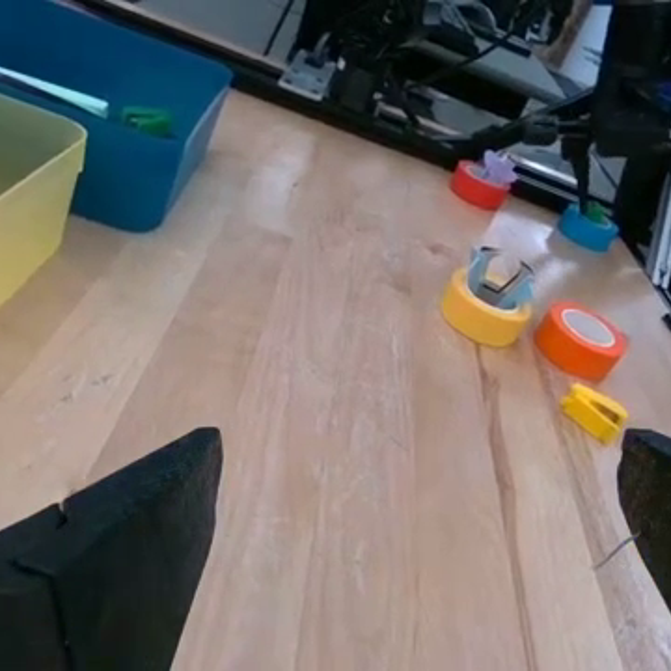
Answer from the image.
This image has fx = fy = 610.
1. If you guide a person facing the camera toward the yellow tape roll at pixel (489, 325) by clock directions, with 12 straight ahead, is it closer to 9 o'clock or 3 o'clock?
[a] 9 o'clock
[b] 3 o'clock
[a]
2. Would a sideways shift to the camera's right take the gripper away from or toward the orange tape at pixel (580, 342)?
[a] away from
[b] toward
[b]
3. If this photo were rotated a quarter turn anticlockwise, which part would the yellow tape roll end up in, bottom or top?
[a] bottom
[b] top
[b]
